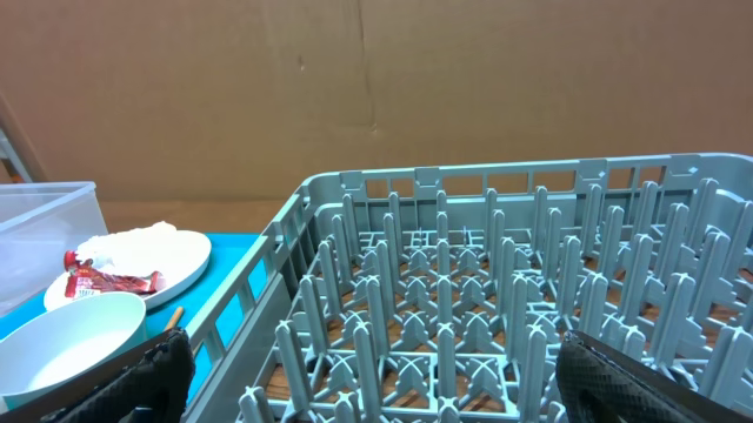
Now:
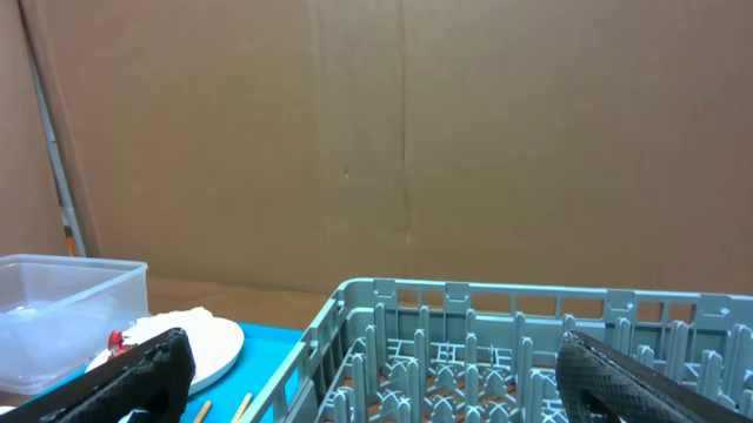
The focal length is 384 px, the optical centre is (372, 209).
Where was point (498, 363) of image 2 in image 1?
[471, 243]
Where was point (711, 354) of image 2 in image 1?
[678, 206]
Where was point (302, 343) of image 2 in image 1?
[265, 237]
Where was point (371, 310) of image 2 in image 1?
[340, 205]
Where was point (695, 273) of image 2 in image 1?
[666, 139]
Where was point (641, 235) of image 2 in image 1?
[616, 105]
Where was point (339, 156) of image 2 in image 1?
[291, 45]
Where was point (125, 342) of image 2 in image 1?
[80, 260]
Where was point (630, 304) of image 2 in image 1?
[601, 173]
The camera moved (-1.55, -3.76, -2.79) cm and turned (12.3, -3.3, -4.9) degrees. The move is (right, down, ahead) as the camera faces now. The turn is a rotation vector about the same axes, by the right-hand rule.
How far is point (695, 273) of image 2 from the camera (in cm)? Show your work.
Match in image 1: (666, 139)
Lens distortion: small
With the camera's turn undone = (666, 139) rotated by (-12.3, 3.3, 4.9) degrees = (701, 248)
Shift in y = 248 - 273 = -25 px
Pixels from centre = 248 - 209 = 39 px
Depth = (focal length · move down - pixels from centre · move ahead) / shift = (384 · (-3.76) - 39 · (-2.79)) / (-25) = (-1443.84 - (-108.81)) / (-25) = -1335.03 / (-25) = 53.4 cm
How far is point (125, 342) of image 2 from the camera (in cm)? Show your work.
Match in image 1: (80, 260)
Lens distortion: small
With the camera's turn undone = (80, 260) rotated by (-12.3, 3.3, 4.9) degrees = (95, 319)
Shift in x = 95 - 125 = -30 px
Pixels from centre = 95 - 372 = -277 px
Depth = (focal length · move right - pixels from centre · move ahead) / shift = (384 · (-1.55) - (-277) · (-2.79)) / (-30) = (-595.2 - 772.83) / (-30) = -1368.03 / (-30) = 45.6 cm
